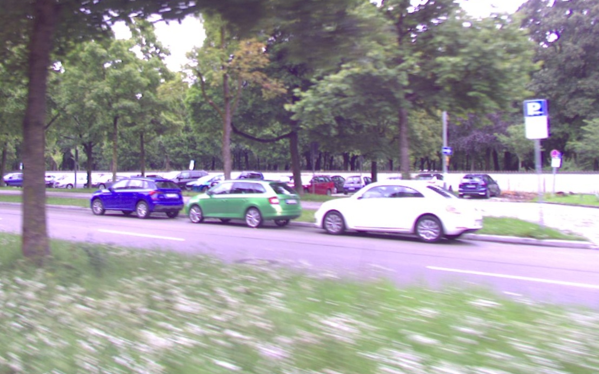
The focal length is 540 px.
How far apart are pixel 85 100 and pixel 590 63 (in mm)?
47228

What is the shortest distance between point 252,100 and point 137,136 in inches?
468

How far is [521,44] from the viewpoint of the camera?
1638 cm

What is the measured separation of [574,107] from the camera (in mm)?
52795

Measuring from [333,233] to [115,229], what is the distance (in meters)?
6.38

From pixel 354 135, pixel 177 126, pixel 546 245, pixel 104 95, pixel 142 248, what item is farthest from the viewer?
pixel 177 126

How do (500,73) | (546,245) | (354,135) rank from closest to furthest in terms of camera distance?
1. (546,245)
2. (500,73)
3. (354,135)

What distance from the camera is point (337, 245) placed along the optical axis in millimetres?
12855

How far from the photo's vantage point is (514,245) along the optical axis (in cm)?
1446

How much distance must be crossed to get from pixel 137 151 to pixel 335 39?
105 feet

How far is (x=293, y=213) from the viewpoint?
651 inches

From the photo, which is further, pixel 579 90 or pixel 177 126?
pixel 579 90

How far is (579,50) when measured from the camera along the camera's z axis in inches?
2043

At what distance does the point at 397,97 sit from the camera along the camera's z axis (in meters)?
16.2

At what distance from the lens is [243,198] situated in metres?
16.6

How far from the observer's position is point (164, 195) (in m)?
19.3

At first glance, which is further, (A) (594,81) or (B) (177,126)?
(A) (594,81)

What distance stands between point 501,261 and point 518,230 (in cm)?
469

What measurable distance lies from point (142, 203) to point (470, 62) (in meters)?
11.8

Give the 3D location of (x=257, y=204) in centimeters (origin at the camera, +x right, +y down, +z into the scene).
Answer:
(-130, 52, 1627)

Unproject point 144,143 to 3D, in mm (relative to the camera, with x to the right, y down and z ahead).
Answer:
(-10538, -2873, 35336)

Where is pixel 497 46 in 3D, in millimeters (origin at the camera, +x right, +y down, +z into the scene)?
(5187, -3665, 15193)

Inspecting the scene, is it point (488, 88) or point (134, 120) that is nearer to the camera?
point (488, 88)
